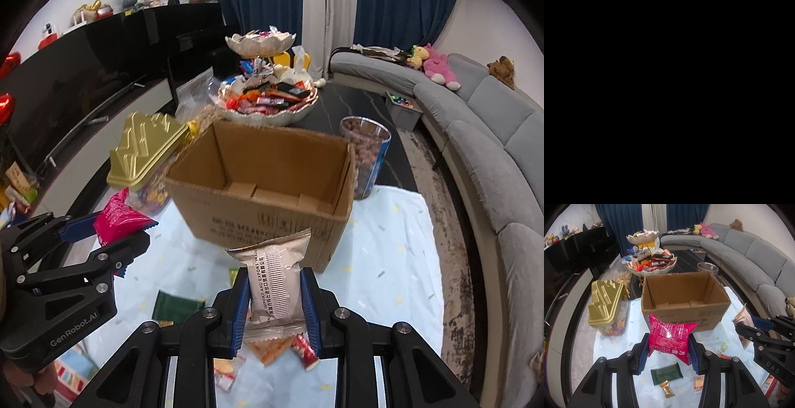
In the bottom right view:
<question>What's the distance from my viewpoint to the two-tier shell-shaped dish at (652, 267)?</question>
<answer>About 44.3 centimeters.</answer>
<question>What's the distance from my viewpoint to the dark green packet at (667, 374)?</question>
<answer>About 24.0 centimeters.</answer>
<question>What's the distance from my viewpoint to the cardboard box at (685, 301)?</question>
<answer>About 40.4 centimeters.</answer>
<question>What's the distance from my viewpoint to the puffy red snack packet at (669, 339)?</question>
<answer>About 9.5 centimeters.</answer>
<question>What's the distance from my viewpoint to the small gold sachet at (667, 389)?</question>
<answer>About 20.8 centimeters.</answer>
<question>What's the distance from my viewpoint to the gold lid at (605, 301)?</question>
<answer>About 27.2 centimeters.</answer>
